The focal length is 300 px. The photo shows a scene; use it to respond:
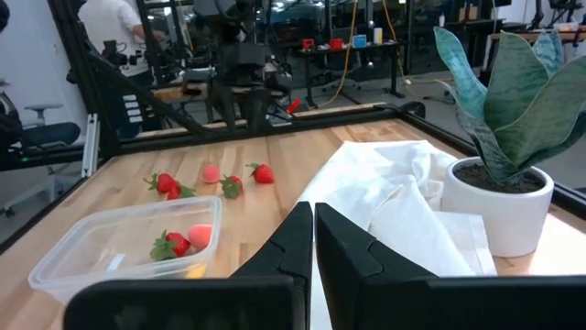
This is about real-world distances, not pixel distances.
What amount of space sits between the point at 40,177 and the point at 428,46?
4981 mm

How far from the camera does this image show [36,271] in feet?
0.904

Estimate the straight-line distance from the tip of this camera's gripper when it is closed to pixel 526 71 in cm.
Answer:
22.8

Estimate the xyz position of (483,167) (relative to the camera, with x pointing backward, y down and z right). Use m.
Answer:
(-0.345, 0.004, 0.224)

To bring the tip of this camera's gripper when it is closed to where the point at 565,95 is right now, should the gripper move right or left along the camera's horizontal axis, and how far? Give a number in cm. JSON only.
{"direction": "right", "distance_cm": 19.2}

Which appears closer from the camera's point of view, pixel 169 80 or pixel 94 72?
pixel 94 72

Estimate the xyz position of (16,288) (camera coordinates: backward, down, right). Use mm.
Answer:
(-339, 142, -316)

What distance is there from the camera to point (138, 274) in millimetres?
270

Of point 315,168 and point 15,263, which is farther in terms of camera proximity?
point 315,168

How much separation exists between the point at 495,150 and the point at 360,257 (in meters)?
0.283

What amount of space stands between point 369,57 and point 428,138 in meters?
4.196

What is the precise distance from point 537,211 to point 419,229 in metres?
0.114

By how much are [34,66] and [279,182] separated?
3.516 meters

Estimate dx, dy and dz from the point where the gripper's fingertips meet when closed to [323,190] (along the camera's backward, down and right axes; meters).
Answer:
(-0.347, 0.021, 0.038)

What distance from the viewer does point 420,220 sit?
11.78 inches

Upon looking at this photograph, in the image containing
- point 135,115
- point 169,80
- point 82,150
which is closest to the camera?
point 82,150

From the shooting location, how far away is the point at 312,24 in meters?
4.077

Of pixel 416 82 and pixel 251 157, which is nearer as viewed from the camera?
pixel 251 157

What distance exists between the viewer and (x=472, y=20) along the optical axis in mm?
3500

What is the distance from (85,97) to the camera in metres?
0.665

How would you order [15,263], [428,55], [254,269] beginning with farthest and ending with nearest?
[428,55]
[15,263]
[254,269]

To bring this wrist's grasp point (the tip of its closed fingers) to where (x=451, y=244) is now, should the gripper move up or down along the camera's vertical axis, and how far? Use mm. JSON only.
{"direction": "down", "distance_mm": 54}

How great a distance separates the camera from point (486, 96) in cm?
26.8

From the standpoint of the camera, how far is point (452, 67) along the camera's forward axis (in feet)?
1.047

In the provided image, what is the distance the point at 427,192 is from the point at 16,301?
1.577 feet

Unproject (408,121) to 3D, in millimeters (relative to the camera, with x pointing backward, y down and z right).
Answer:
(-745, -107, 293)

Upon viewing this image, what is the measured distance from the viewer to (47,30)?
2.860 metres
